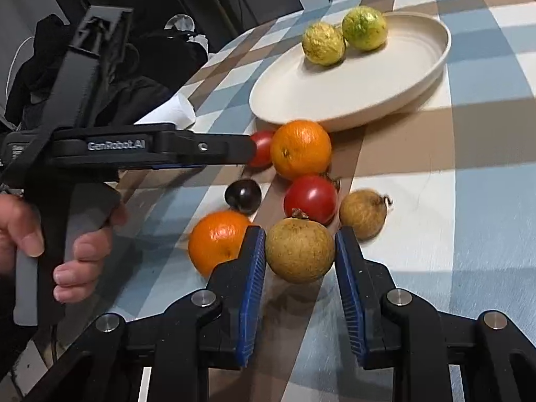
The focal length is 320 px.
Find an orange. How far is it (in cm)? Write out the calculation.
Location: (302, 148)
Endpoints: (270, 155), (330, 142)
Size in pixels = sqrt((330 - 270)**2 + (155 - 142)**2) = 61 px
True size ~ 4.0 cm
Depth = focal length * true size / size in pixels = 320 * 4.0 / 61 = 21.0 cm
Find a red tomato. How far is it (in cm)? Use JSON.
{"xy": [311, 193], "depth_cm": 17.5}
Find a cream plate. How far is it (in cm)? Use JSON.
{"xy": [352, 93], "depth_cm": 27.7}
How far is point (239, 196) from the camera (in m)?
0.22
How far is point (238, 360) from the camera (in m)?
0.06
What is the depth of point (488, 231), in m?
0.14
